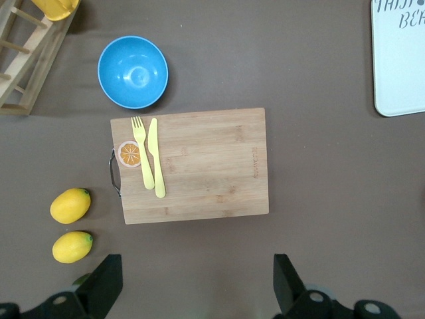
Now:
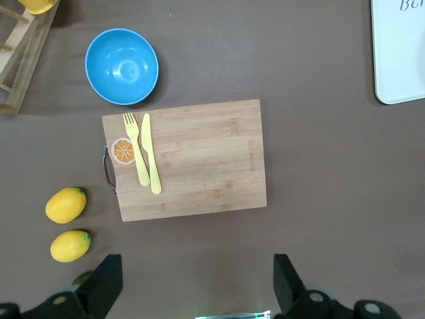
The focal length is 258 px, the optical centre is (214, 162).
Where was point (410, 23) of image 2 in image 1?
[410, 40]
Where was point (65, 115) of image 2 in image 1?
[75, 117]
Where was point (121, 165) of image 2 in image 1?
[127, 168]
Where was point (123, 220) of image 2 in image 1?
[126, 223]
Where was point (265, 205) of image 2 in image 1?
[267, 212]
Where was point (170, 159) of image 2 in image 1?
[175, 163]
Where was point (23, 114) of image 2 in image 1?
[34, 115]
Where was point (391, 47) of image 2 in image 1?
[392, 62]
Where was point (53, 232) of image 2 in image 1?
[56, 233]
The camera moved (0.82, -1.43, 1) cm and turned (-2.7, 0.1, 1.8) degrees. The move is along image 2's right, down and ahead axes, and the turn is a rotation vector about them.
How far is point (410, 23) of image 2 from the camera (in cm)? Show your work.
Same point in image 1: (410, 40)
Lens distortion: small
Without the rotation = (410, 40) rotated by (2.7, -0.1, -1.8) degrees = (410, 19)
Disparity in y = 19 - 23 = -4 px, too small to triangulate
Estimated depth: about 51.7 cm
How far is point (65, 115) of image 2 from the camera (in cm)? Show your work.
Same point in image 1: (75, 117)
Lens distortion: small
Without the rotation = (75, 117) rotated by (2.7, -0.1, -1.8) degrees = (72, 109)
Disparity in x = 72 - 65 = 7 px, too small to triangulate
Estimated depth: about 53.7 cm
